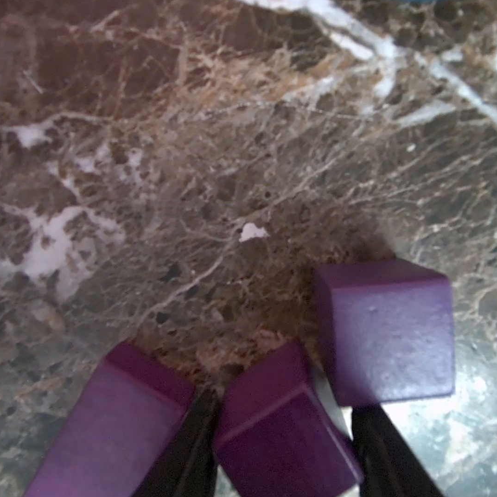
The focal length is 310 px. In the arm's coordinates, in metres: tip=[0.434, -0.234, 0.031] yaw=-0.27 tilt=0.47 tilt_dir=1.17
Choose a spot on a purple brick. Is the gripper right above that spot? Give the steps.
Purple brick: at (281, 445)
Going straight down, the gripper lands at: (285, 403)
Offset right in the picture ≈ -0.002 m
Offset up in the picture ≈ 0.000 m
Picture right, in the arm's axes = (cos(yaw), sin(yaw)) = (cos(-0.27), sin(-0.27)) = (0.964, -0.267)
Picture up, in the arm's axes = (-sin(yaw), cos(yaw)) = (0.267, 0.964)
Move = offset right * picture right + offset up * picture up = -0.002 * (0.964, -0.267) + 0.000 * (0.267, 0.964) = (-0.002, 0.001) m
Goal = tip + move = (0.434, -0.234) + (-0.002, 0.001) = (0.432, -0.233) m
Length of the move = sqrt((-0.002)^2 + 0.001^2) = 0.002 m
Lined up (within 0.02 m)? 0.002 < 0.02, so yes
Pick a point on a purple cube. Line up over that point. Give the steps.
Purple cube: at (124, 419)
Going straight down, the gripper lands at: (285, 403)
Offset right in the picture ≈ -0.046 m
Offset up in the picture ≈ -0.001 m
Picture right, in the arm's axes = (cos(yaw), sin(yaw)) = (cos(-0.27), sin(-0.27)) = (0.964, -0.267)
Picture up, in the arm's axes = (-sin(yaw), cos(yaw)) = (0.267, 0.964)
Move = offset right * picture right + offset up * picture up = -0.046 * (0.964, -0.267) + (-0.001) * (0.267, 0.964) = (-0.045, 0.011) m
Goal = tip + move = (0.434, -0.234) + (-0.045, 0.011) = (0.389, -0.223) m
Length of the move = sqrt((-0.045)^2 + 0.011^2) = 0.046 m
Already lined up (within 0.02 m)? 0.046 >= 0.02, so no
